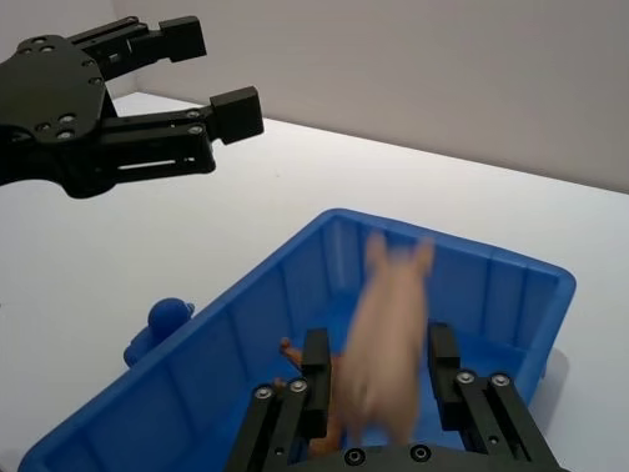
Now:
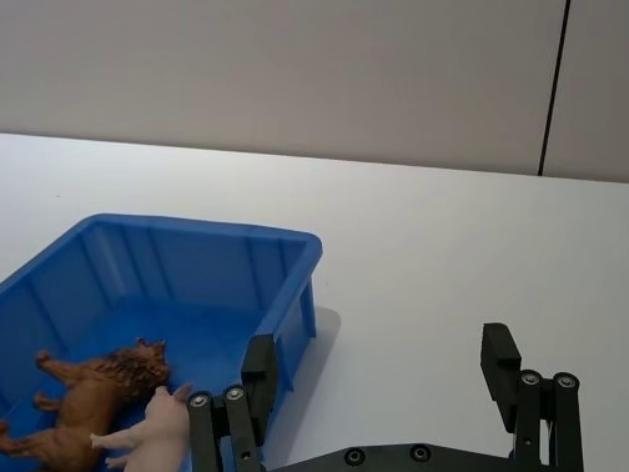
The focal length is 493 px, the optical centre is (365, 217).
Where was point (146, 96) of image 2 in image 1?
[363, 90]
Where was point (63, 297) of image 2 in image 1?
[300, 284]
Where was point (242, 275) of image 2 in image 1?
[472, 295]
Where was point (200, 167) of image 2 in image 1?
[407, 167]
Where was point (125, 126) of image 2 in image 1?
[336, 116]
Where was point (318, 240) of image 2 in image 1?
[573, 278]
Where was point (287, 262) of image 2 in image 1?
[527, 294]
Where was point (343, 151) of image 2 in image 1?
[559, 171]
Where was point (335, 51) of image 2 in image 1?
[575, 64]
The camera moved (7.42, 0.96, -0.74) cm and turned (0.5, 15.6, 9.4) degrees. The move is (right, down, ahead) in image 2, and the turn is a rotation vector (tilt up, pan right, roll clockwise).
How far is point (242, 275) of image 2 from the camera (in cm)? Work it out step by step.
In image 1: (472, 295)
Lens distortion: small
Without the rotation = (472, 295) rotated by (-0.5, -15.6, -9.4) degrees = (348, 290)
Parallax in x = 348 - 242 = 106 px
Pixels from centre = 348 - 365 = -17 px
Depth = (focal length * move right - pixels from centre * move ahead) / parallax = (493 * 7.42 - (-17) * (-0.74)) / 106 = (3658.06 - 12.58) / 106 = 3645.48 / 106 = 34.4 cm
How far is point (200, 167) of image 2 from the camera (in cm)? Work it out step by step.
In image 1: (407, 167)
Lens distortion: small
Without the rotation = (407, 167) rotated by (-0.5, -15.6, -9.4) degrees = (264, 175)
Parallax in x = 264 - 200 = 64 px
Pixels from centre = 264 - 365 = -101 px
Depth = (focal length * move right - pixels from centre * move ahead) / parallax = (493 * 7.42 - (-101) * (-0.74)) / 64 = (3658.06 - 74.74) / 64 = 3583.32 / 64 = 56.0 cm
